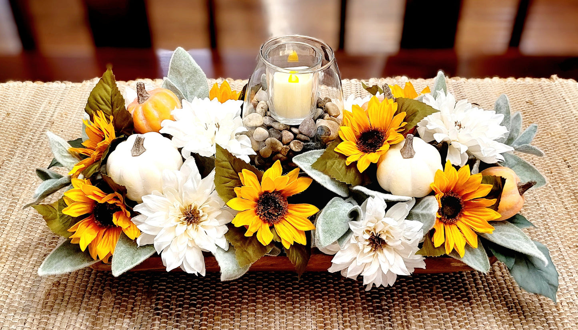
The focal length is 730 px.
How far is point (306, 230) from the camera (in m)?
0.91
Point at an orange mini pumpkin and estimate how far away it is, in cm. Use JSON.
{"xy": [509, 191], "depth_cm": 92.5}
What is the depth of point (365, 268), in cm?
90.3
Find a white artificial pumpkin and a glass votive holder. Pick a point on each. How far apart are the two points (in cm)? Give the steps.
White artificial pumpkin: at (143, 163), depth ≈ 90.0 cm
Glass votive holder: at (294, 79), depth ≈ 92.0 cm
Gap across the image ≈ 21.5 cm
Depth gap = 92.0 − 90.0 = 2.0 cm
Distance = √(gap across the image² + depth gap²) = √(21.5² + 2.0²) = 21.6 cm
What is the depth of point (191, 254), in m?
0.90
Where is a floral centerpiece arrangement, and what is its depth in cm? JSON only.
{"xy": [297, 193], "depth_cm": 93.5}
